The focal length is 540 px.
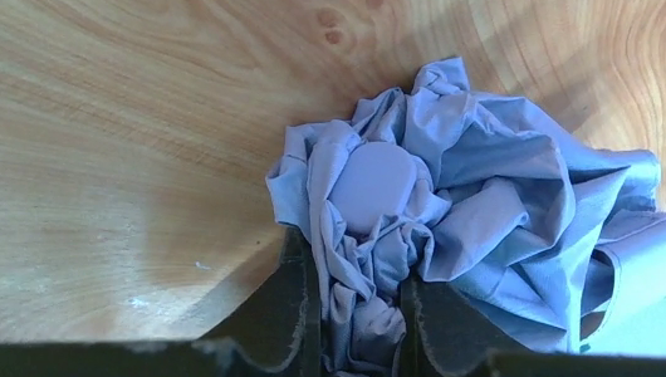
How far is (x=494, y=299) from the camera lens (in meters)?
0.13

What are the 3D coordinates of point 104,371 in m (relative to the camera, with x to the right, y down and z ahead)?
(-0.014, 0.011, 0.034)

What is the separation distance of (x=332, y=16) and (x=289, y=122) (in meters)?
0.03

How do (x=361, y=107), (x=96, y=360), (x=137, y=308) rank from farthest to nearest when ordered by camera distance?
(x=137, y=308)
(x=361, y=107)
(x=96, y=360)

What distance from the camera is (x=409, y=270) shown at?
0.11 metres

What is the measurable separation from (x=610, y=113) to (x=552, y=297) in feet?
0.37

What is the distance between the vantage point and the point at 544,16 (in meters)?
0.14

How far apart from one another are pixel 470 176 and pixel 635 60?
0.10 m

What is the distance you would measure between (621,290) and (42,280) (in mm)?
149

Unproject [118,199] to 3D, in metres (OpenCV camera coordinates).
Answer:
(-0.044, 0.002, 0.114)

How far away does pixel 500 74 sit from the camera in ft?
0.49

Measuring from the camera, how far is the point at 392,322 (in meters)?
0.10

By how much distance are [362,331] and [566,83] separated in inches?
4.50

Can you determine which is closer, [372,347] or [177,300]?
[372,347]

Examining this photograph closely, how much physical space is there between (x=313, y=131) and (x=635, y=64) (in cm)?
13.3

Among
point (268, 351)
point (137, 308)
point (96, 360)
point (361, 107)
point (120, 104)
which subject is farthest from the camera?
point (137, 308)

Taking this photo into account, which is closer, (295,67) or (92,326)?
(295,67)

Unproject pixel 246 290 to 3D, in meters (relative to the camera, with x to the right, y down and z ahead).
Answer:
(-0.026, 0.032, 0.172)

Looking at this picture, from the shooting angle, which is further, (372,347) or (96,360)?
(372,347)

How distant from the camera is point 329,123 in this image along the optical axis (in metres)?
0.12

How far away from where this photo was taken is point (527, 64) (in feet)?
0.49

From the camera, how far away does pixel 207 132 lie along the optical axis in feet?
0.37

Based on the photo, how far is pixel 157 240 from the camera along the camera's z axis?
0.431 ft
